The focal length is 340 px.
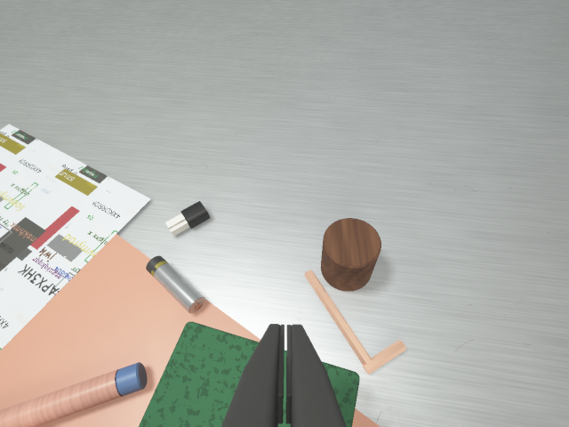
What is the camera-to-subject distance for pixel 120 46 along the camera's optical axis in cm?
45.7

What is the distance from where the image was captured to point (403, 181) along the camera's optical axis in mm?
305

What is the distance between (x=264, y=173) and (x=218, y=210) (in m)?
0.056

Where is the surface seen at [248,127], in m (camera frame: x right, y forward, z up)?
(-0.037, 0.355, 0.089)

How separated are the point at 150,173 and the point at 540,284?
33.1 centimetres

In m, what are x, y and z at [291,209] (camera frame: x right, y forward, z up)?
(0.006, 0.293, 0.003)

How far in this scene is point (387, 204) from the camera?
292 millimetres

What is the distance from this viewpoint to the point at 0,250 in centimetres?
28.0

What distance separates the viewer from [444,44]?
425 millimetres

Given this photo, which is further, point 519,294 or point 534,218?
point 534,218

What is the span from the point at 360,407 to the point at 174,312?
137 millimetres

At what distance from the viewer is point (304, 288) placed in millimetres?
252

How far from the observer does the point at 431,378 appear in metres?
0.214

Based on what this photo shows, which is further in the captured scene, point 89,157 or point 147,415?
point 89,157

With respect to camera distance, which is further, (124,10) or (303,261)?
(124,10)

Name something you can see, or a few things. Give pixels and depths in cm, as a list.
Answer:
- battery (175, 284): 24.0 cm
- hex key (350, 334): 22.6 cm
- plug (188, 218): 27.8 cm
- cylinder (349, 253): 22.1 cm
- marker (76, 398): 20.1 cm
- sponge (215, 378): 18.3 cm

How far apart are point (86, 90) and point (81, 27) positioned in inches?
6.36

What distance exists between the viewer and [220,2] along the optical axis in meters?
0.517
